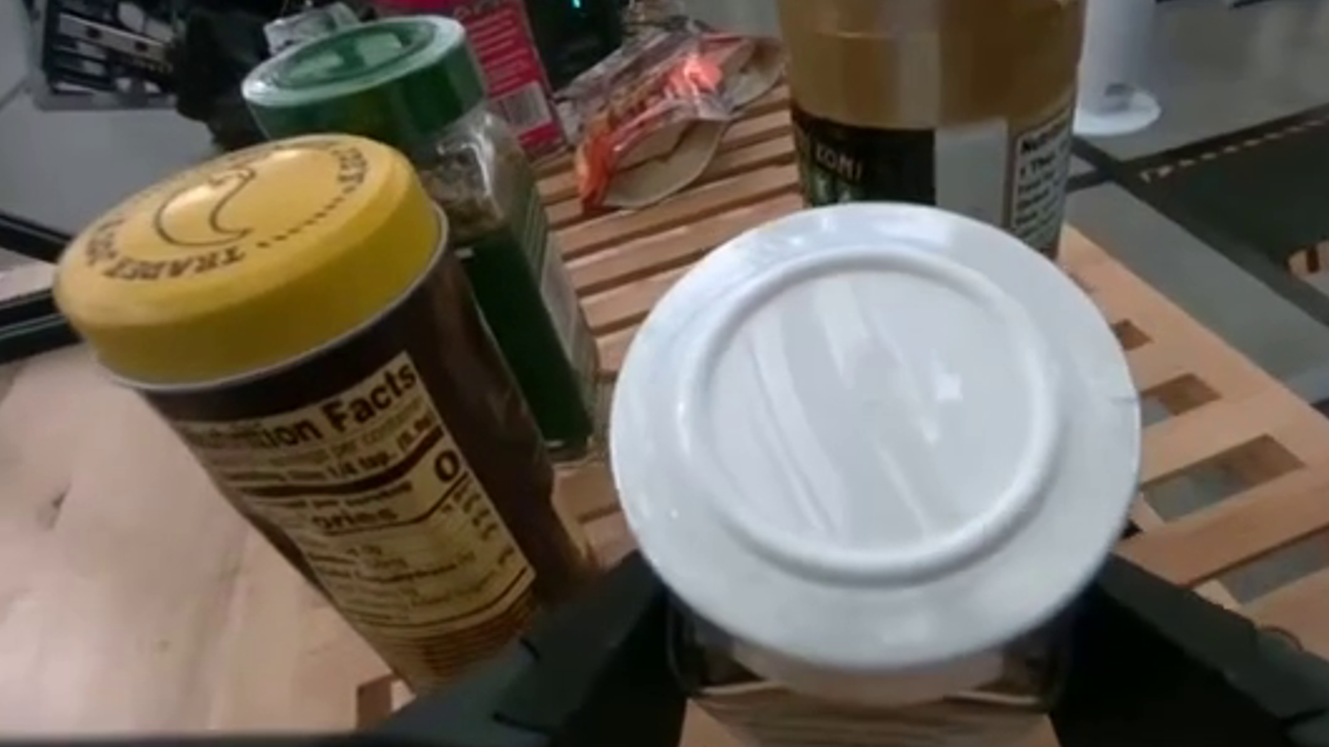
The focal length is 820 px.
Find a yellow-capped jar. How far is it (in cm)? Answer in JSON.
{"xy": [262, 292], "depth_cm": 10.1}
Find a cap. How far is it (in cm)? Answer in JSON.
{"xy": [873, 429], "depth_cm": 7.7}
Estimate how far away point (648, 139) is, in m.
0.329
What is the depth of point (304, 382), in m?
0.109
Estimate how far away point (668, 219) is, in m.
0.323
